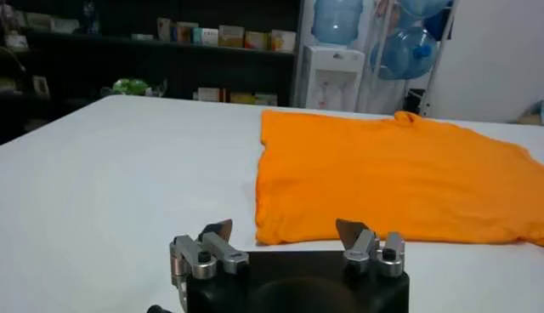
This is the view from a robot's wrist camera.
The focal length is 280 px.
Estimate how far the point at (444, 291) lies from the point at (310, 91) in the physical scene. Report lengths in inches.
56.0 inches

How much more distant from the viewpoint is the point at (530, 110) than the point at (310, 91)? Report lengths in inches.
17.7 inches

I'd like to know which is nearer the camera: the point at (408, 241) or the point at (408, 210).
the point at (408, 241)

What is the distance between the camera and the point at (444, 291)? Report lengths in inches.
9.8 inches

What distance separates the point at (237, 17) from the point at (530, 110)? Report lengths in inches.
86.5 inches

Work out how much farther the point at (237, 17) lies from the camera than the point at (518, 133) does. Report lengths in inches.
40.8 inches

